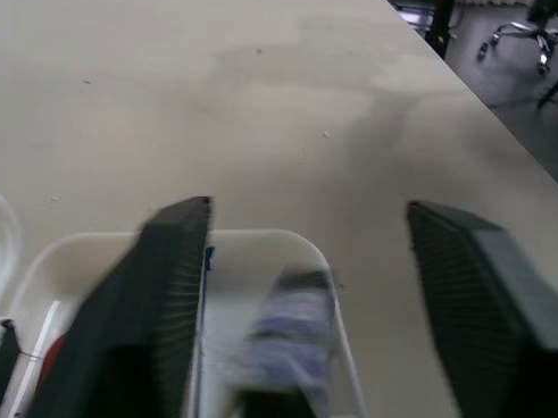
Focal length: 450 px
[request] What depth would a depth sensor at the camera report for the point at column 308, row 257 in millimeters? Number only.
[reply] 134
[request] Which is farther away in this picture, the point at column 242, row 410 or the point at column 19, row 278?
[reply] point at column 19, row 278
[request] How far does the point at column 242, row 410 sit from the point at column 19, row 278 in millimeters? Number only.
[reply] 86
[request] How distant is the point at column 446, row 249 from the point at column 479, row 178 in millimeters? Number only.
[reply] 126
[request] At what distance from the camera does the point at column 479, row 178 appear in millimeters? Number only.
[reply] 195
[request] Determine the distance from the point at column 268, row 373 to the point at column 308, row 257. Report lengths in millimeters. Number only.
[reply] 42
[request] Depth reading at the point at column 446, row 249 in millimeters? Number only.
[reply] 85
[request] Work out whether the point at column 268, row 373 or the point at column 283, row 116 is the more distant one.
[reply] point at column 283, row 116
